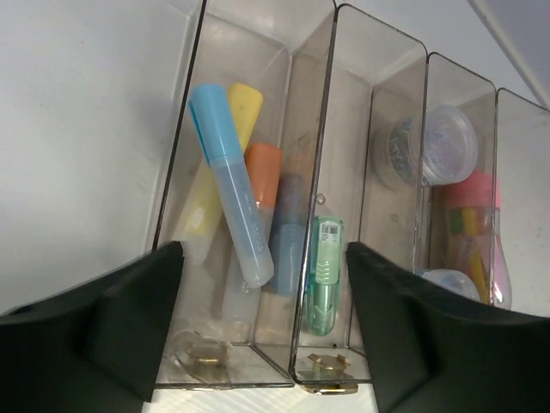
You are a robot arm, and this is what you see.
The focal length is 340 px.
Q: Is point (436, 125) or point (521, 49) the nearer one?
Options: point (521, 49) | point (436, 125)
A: point (436, 125)
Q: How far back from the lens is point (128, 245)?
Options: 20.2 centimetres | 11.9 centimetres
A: 20.2 centimetres
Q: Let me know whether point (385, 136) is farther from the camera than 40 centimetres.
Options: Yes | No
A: No
